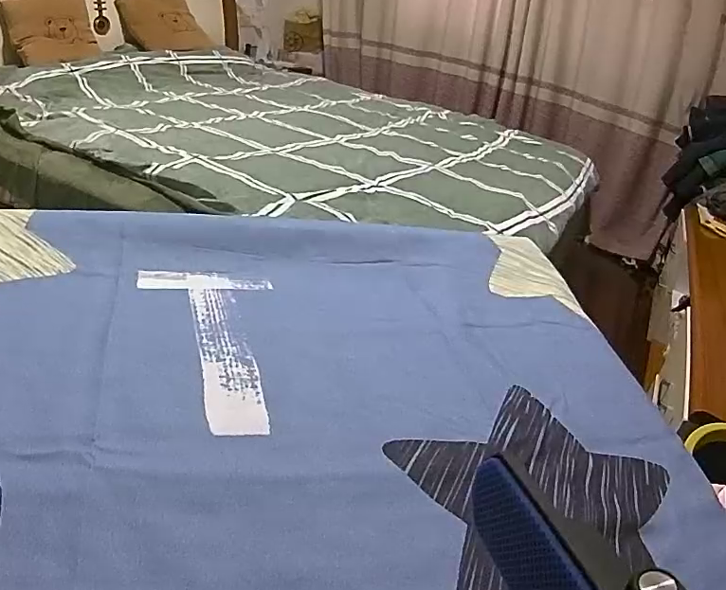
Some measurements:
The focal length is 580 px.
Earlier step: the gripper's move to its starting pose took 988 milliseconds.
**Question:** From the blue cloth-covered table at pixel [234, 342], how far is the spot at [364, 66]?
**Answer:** About 338 centimetres.

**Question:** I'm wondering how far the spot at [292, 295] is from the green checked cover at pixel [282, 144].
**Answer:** About 125 centimetres, straight-line.

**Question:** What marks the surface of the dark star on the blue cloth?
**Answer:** The dark star is covered in thin, pale streaks.

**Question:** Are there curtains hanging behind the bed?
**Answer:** Yes, there are curtains hanging behind the bed.

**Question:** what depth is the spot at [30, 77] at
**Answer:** It's about 182 centimetres away.

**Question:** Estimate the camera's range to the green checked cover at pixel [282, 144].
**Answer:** Close to 167 centimetres.

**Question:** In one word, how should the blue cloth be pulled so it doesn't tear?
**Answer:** Gently

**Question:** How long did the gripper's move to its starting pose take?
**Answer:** The move to the starting pose took 988 milliseconds.

